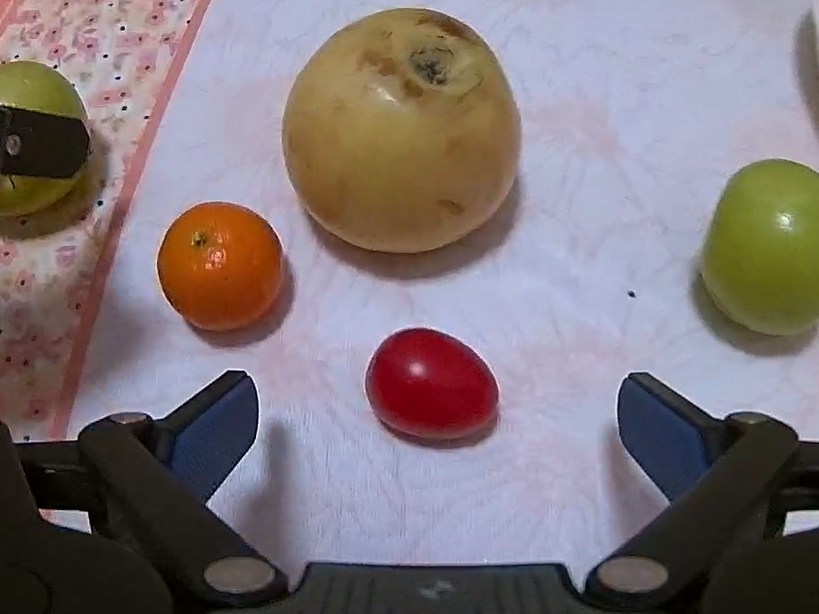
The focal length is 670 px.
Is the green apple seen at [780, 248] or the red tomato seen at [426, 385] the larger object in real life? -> the green apple
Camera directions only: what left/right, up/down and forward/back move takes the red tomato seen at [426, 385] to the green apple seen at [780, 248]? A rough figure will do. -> 0.10 metres to the right / 0.03 metres up / 0.00 metres forward
